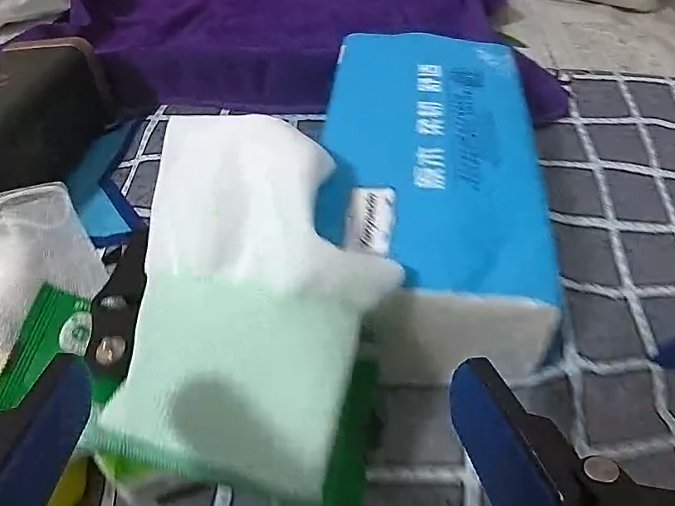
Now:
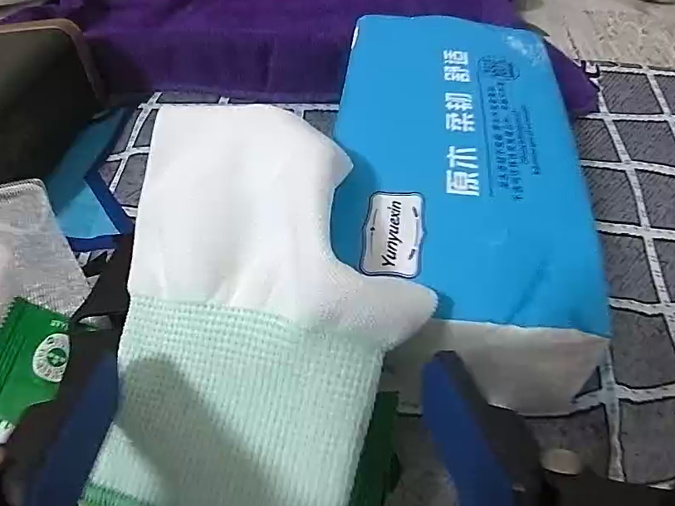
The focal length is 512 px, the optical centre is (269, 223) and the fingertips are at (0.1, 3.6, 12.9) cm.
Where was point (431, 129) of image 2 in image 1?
[404, 133]
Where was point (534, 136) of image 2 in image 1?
[496, 137]
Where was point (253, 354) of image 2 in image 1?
[250, 323]
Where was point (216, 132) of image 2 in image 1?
[217, 140]
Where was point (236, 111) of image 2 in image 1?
[235, 121]
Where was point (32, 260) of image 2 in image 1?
[57, 252]
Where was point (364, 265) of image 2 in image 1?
[344, 246]
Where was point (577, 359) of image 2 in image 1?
[531, 326]
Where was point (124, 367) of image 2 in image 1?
[142, 337]
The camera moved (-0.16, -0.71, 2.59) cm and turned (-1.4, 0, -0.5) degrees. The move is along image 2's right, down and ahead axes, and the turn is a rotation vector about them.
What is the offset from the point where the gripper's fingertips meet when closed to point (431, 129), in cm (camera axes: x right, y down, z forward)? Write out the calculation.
In image 1: (404, 133)
Lens distortion: small
With the camera's turn undone = (404, 133) rotated by (1.4, 0, 0.5) degrees = (405, 121)
Parallax in x = 405 − 431 = -26 px
Pixels from centre = 405 − 269 = 136 px
Depth = (focal length × move right − pixels from centre × move ahead) / parallax = (512 × (-0.16) − 136 × 2.59) / (-26) = (-81.92 − 352.24) / (-26) = -434.16 / (-26) = 16.7 cm
Right of the camera ≈ 5.5 cm
Down from the camera ≈ -3.2 cm
Offset = (right, down, depth) − fingertips = (5.5, -3.2, 16.7) − (0.1, 3.6, 12.9) = (5.4, -6.8, 3.8) cm
Would closing now pinch that exact spot? no
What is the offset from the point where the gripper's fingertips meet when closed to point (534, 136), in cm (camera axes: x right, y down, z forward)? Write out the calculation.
In image 1: (496, 137)
Lens distortion: too large to triangulate
Estimated depth ≈ 15.0 cm
Right of the camera ≈ 8.7 cm
Down from the camera ≈ -2.8 cm
Offset = (right, down, depth) − fingertips = (8.7, -2.8, 15.0) − (0.1, 3.6, 12.9) = (8.6, -6.4, 2.1) cm
Would closing now pinch that exact spot? no
